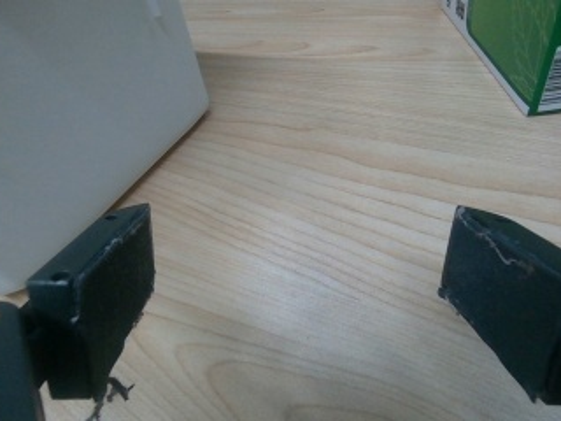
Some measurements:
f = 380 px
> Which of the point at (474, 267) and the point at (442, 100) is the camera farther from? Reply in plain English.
Out of the point at (474, 267) and the point at (442, 100), the one further from the camera is the point at (442, 100).
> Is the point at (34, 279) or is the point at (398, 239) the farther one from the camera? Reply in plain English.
Looking at the point at (34, 279) and the point at (398, 239), the one further back is the point at (398, 239).
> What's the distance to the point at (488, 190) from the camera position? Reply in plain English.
The point at (488, 190) lies at roughly 0.159 meters from the camera.
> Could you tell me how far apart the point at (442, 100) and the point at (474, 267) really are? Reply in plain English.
The point at (442, 100) and the point at (474, 267) are 0.145 meters apart.
